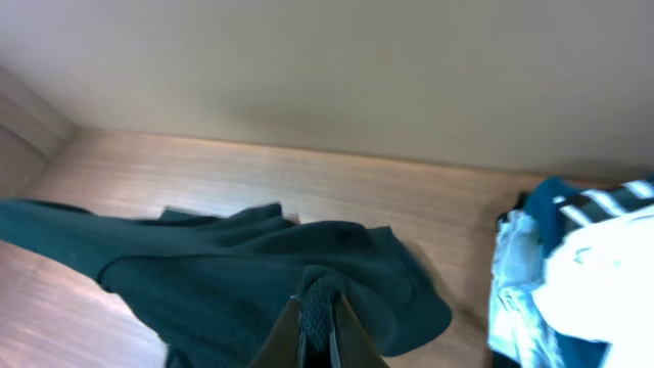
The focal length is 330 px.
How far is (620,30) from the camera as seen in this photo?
0.905 ft

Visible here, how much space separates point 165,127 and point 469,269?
0.687 m

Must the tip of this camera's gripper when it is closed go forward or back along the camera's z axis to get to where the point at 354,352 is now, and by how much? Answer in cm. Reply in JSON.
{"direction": "back", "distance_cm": 3.6}

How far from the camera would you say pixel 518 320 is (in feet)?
1.152

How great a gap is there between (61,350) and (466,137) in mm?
729

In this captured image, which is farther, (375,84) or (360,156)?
(360,156)

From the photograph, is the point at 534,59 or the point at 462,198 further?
the point at 462,198

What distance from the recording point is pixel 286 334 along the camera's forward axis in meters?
0.065

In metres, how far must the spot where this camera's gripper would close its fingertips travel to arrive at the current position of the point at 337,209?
0.462

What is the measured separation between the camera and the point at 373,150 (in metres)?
0.573

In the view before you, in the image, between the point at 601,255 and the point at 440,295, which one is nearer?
the point at 601,255

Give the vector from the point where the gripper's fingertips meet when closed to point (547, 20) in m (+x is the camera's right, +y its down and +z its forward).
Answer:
(0.196, -0.177, 0.192)

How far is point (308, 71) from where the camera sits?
44.8cm

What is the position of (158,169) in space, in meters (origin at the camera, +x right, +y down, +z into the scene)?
(-0.367, -0.031, 0.735)

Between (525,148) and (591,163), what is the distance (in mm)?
82

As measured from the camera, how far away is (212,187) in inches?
26.04

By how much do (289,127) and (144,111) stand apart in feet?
1.189

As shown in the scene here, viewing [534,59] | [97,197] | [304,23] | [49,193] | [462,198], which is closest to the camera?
[534,59]

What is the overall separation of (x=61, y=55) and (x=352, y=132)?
1.895 ft

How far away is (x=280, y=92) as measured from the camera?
0.510m

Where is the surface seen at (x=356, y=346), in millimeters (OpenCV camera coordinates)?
(6, 30, 61)

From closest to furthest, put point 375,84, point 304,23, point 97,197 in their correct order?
point 304,23, point 375,84, point 97,197

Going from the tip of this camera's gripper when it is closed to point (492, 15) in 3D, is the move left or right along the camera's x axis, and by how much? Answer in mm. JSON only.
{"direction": "right", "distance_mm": 153}

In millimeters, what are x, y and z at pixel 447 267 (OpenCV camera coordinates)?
(171, 117, 457)

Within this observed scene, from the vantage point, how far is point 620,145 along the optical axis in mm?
387

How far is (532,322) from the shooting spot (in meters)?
0.347

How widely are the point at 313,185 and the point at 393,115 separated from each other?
0.199 meters
